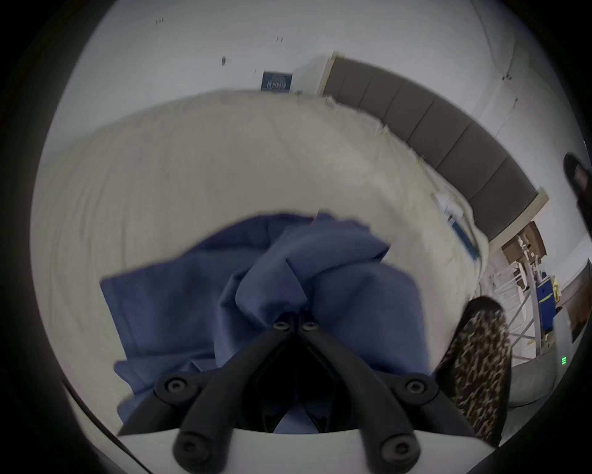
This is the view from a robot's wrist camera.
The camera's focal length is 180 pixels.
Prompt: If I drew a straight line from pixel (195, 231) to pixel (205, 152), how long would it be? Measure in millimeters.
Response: About 178 millimetres.

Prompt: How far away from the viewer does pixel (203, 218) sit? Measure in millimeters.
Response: Pixel (203, 218) sits about 204 millimetres away.

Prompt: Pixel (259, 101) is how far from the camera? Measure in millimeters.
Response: Estimated at 494 millimetres.

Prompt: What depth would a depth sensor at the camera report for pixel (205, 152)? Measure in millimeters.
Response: Estimated at 274 millimetres.

